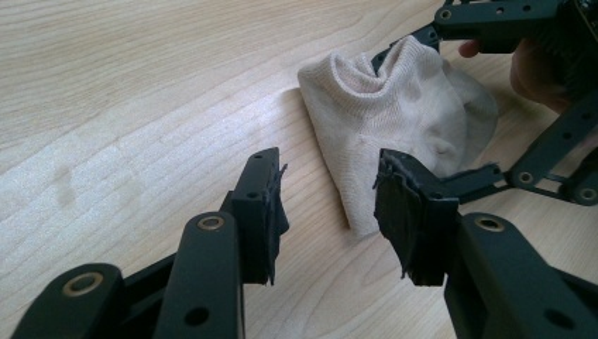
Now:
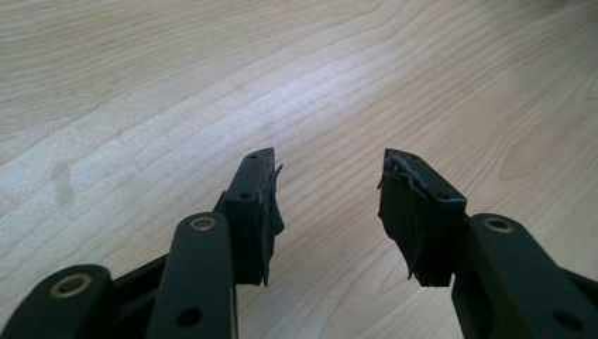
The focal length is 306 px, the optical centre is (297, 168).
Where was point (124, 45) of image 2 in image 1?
[121, 59]
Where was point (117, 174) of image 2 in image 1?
[115, 177]
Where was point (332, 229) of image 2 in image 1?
[315, 227]
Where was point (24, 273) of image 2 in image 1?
[28, 268]
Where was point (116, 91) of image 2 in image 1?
[113, 101]
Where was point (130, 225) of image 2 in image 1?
[126, 224]
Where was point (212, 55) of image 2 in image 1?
[202, 68]
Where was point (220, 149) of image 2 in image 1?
[210, 153]
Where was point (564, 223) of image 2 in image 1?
[538, 221]
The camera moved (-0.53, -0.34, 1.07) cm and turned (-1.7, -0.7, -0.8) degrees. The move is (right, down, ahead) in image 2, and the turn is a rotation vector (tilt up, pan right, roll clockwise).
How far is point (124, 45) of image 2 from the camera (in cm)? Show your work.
Match in image 1: (121, 59)
Lens distortion: small
Corrected for the turn = (121, 59) rotated by (1.7, 0.7, 0.8) degrees = (126, 47)
Shift in x = 126 − 124 = 2 px, too small to triangulate
Depth ≈ 12.7 cm
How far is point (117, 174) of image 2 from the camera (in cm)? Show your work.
Match in image 1: (115, 177)
Lens distortion: small
Corrected for the turn = (115, 177) rotated by (1.7, 0.7, 0.8) degrees = (120, 165)
Shift in y = 165 − 174 = -9 px, too small to triangulate
Depth ≈ 11.6 cm
